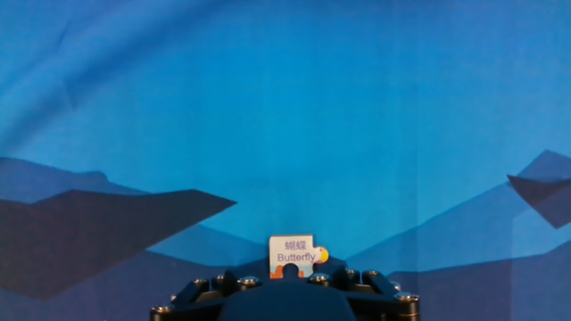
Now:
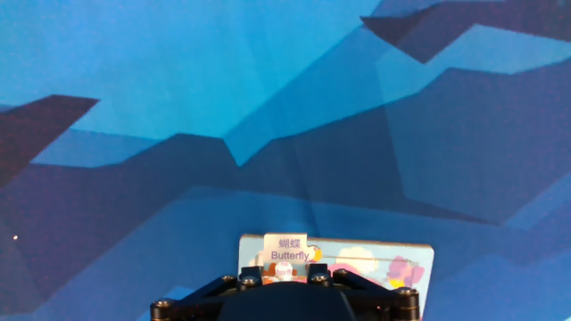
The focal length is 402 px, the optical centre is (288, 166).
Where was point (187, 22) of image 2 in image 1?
[344, 149]
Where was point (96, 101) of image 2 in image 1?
[234, 203]
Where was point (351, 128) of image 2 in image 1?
[474, 275]
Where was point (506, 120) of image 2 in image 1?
out of view
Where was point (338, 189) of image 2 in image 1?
out of view
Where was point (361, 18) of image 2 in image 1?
[508, 176]
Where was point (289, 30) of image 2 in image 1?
[438, 174]
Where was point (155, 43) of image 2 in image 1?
[309, 161]
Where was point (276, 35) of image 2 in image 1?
[425, 176]
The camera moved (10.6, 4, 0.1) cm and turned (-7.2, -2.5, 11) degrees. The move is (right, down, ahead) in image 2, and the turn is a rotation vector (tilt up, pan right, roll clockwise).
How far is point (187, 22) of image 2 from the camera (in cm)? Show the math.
In image 1: (344, 149)
Lens distortion: small
With the camera's turn undone = (344, 149) rotated by (7.2, 2.5, -11) degrees = (354, 85)
Parallax in x = 354 - 187 = 167 px
Pixels from centre = 354 - 288 = 66 px
Depth = (focal length × move right - pixels from centre × move ahead) / parallax = (402 × 10.6 - 66 × 0.1) / 167 = (4261.2 - 6.6) / 167 = 4254.6 / 167 = 25.5 cm
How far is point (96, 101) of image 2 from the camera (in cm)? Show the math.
In image 1: (234, 203)
Lens distortion: small
With the camera's turn undone = (234, 203) rotated by (7.2, 2.5, -11) degrees = (255, 160)
Parallax in x = 255 - 96 = 159 px
Pixels from centre = 255 - 288 = -33 px
Depth = (focal length × move right - pixels from centre × move ahead) / parallax = (402 × 10.6 - (-33) × 0.1) / 159 = (4261.2 - (-3.3)) / 159 = 4264.5 / 159 = 26.8 cm
